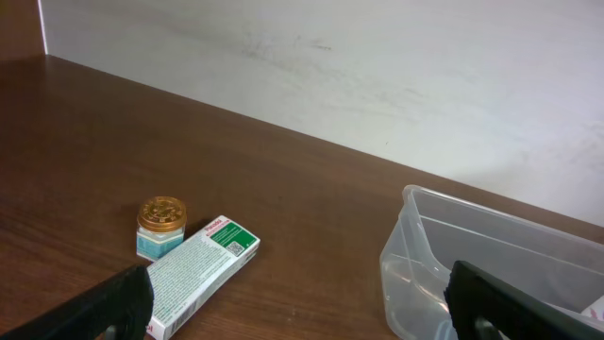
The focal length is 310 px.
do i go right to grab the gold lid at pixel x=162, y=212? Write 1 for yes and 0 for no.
0
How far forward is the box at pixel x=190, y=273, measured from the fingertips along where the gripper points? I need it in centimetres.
11.5 cm
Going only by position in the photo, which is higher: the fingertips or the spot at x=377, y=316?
the fingertips
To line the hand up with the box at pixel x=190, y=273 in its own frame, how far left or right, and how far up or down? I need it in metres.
left 0.091 m, then down 0.112 m
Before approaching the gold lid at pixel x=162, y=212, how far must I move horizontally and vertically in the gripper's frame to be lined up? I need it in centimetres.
left 12.2 cm, then down 7.8 cm
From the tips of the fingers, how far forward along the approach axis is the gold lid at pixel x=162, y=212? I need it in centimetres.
15.1 cm
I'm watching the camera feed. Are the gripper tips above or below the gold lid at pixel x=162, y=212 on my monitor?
below
